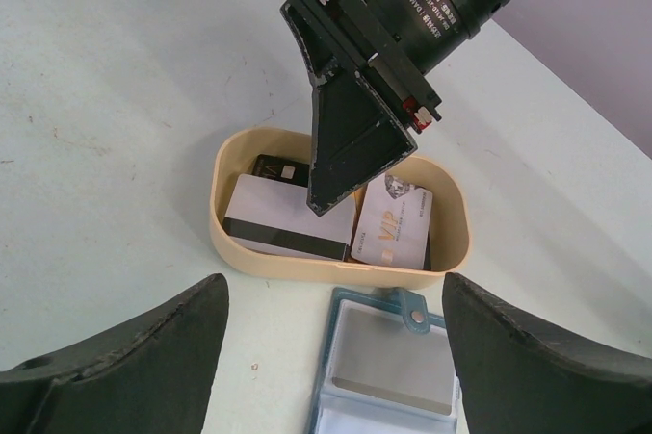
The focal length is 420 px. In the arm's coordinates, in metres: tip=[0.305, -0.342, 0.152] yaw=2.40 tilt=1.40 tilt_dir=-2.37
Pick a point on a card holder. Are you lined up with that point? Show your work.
Card holder: at (383, 418)
Where the gripper would land if lowered vertically: (269, 361)
Offset right in the picture ≈ 0.075 m
Offset up in the picture ≈ -0.033 m
Picture right, in the arm's axes = (cos(yaw), sin(yaw)) = (cos(2.40), sin(2.40)) = (-0.737, 0.675)
Picture up, in the arm's axes = (-sin(yaw), cos(yaw)) = (-0.675, -0.737)
Move = offset right · picture right + offset up · picture up = 0.075 · (-0.737, 0.675) + (-0.033) · (-0.675, -0.737) = (-0.033, 0.075) m
New position = tip + move = (0.305, -0.342) + (-0.033, 0.075) = (0.272, -0.267) m
Length of the move = √((-0.033)² + 0.075²) = 0.082 m
Lined up (within 0.02 m)? 0.082 ≥ 0.02, so no
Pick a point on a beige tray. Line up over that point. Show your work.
Beige tray: at (273, 141)
Where the gripper would land if lowered vertically: (269, 361)
Offset right in the picture ≈ -0.014 m
Offset up in the picture ≈ 0.155 m
Picture right, in the arm's axes = (cos(yaw), sin(yaw)) = (cos(2.40), sin(2.40)) = (-0.737, 0.675)
Picture up, in the arm's axes = (-sin(yaw), cos(yaw)) = (-0.675, -0.737)
Move = offset right · picture right + offset up · picture up = -0.014 · (-0.737, 0.675) + 0.155 · (-0.675, -0.737) = (-0.094, -0.124) m
New position = tip + move = (0.305, -0.342) + (-0.094, -0.124) = (0.211, -0.466) m
Length of the move = √((-0.094)² + (-0.124)²) = 0.156 m
Lined up before the move (within 0.02 m)? 0.156 ≥ 0.02, so no
